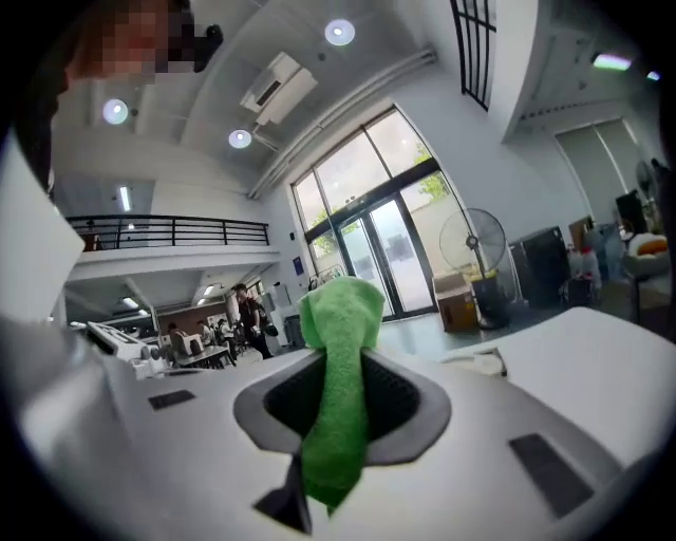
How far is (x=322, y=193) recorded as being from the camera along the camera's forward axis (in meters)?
3.927

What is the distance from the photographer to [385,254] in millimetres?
3251

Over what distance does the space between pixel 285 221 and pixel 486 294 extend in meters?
4.795

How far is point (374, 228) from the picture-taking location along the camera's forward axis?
331.6cm

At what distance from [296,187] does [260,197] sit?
1.487m

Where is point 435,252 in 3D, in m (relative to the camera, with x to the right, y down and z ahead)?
(1.708, -0.320, 2.717)

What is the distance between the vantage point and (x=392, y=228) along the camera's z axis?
312.5 centimetres

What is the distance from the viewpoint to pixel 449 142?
205.8 cm

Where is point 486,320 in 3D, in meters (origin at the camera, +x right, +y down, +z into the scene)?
(1.905, 0.690, 1.650)

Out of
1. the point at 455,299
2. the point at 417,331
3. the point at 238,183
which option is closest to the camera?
the point at 455,299

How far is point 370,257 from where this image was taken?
3421mm

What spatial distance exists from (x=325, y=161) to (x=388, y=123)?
1860mm

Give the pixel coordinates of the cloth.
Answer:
[341,370]

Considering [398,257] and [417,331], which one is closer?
[417,331]

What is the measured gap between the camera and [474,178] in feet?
6.447

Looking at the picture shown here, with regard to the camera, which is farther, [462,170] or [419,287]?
[419,287]

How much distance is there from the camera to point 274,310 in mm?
4330

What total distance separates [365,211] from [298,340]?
135.69 inches
